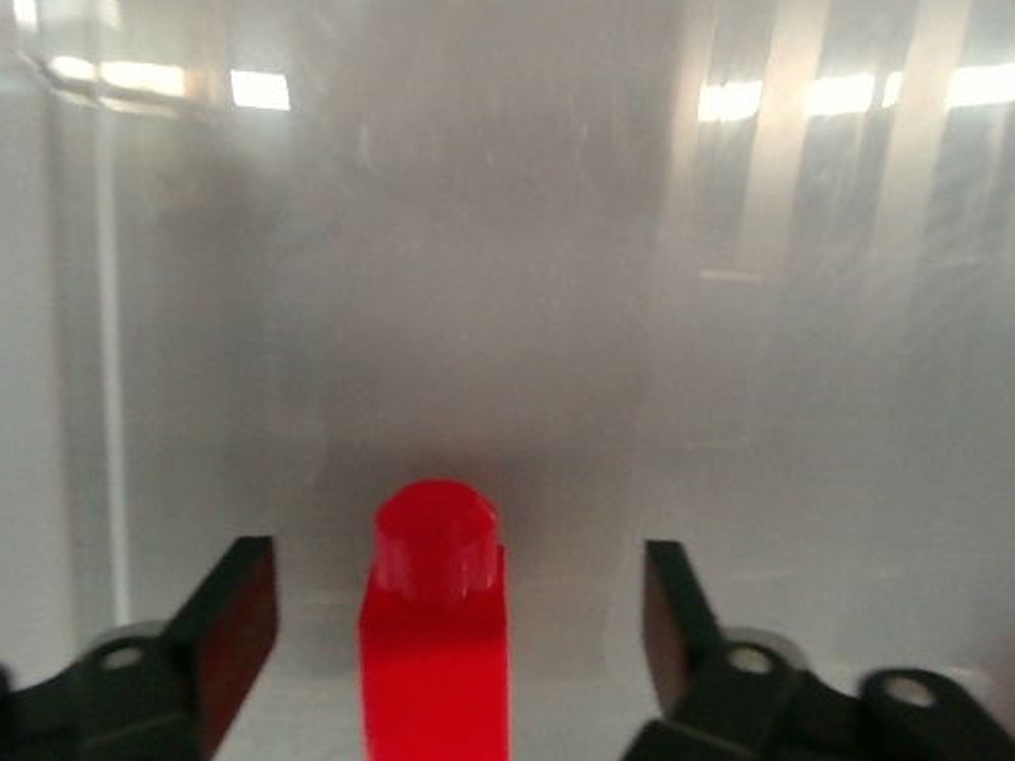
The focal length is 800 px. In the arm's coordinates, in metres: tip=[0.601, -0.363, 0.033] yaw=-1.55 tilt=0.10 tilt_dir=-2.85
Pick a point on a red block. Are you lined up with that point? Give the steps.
Red block: at (438, 661)
Spot straight below the gripper: (457, 601)
Offset right in the picture ≈ -0.004 m
Offset up in the picture ≈ -0.009 m
Picture right, in the arm's axes = (cos(yaw), sin(yaw)) = (cos(-1.55), sin(-1.55)) = (0.021, -1.000)
Picture up, in the arm's axes = (-sin(yaw), cos(yaw)) = (1.000, 0.021)
Move = offset right × picture right + offset up × picture up = -0.004 × (0.021, -1.000) + (-0.009) × (1.000, 0.021) = (-0.009, 0.004) m
Target = tip + move = (0.601, -0.363) + (-0.009, 0.004) = (0.592, -0.359) m
Distance to move = √((-0.009)² + 0.004²) = 0.010 m
Lined up (within 0.02 m)? 0.010 < 0.02, so yes
